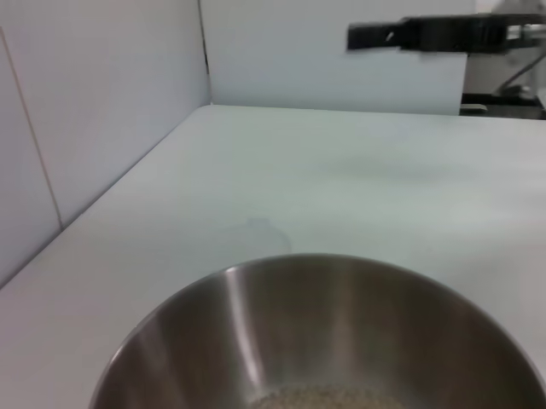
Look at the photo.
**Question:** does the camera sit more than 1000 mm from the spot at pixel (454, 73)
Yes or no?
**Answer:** No.

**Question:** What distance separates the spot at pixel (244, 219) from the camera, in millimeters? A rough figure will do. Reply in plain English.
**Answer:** Along the camera's viewing axis, the spot at pixel (244, 219) is 547 mm out.

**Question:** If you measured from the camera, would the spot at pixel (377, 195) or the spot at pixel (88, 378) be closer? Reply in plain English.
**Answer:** Of the spot at pixel (377, 195) and the spot at pixel (88, 378), the lower depth value goes to the spot at pixel (88, 378).

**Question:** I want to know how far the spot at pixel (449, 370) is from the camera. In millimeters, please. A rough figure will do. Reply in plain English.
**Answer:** The picture puts the spot at pixel (449, 370) at a depth of 310 mm.

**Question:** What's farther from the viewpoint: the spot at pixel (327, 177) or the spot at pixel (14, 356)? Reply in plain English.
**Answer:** For the spot at pixel (327, 177) versus the spot at pixel (14, 356), the deeper object is the spot at pixel (327, 177).

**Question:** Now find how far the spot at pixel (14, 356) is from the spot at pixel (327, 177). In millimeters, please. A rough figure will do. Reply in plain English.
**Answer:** The distance of the spot at pixel (327, 177) from the spot at pixel (14, 356) is about 370 mm.

